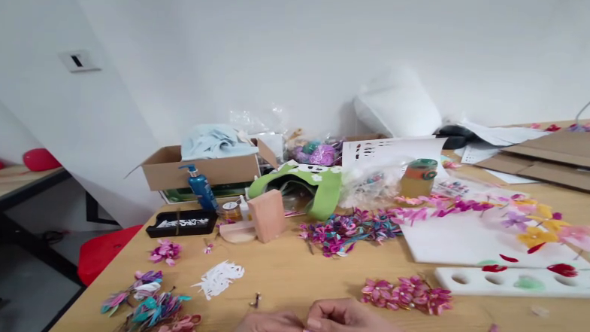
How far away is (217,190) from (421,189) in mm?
567

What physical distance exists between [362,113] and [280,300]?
3.272ft

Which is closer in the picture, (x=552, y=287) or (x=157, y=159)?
(x=552, y=287)

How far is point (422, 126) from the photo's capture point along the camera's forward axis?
104.0 cm

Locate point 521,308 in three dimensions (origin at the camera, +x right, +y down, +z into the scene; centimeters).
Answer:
(34.3, 28.4, 32.7)

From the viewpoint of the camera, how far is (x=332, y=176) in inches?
25.47

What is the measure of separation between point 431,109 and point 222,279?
1.125m

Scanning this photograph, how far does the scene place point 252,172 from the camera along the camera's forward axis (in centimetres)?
67.3

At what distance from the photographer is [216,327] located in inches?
12.10

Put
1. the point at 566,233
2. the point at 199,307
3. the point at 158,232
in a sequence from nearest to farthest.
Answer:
the point at 199,307 → the point at 566,233 → the point at 158,232

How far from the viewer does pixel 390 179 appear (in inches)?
24.66

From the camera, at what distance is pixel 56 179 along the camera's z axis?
1.173 meters

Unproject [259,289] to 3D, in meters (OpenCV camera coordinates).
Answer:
(-0.064, 0.297, 0.377)

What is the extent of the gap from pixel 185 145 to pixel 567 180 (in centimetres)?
109.7

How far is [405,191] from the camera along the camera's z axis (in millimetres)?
603

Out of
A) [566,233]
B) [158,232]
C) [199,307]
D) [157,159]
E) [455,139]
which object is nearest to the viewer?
[199,307]

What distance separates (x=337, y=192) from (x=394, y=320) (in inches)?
13.40

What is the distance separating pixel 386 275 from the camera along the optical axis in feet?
1.316

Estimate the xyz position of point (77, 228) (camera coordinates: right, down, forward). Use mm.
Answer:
(-1810, 679, 1743)

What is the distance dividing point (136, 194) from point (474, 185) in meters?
1.562

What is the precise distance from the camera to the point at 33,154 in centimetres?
110.9

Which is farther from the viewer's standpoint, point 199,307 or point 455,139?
point 455,139

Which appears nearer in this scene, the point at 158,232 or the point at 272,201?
the point at 272,201
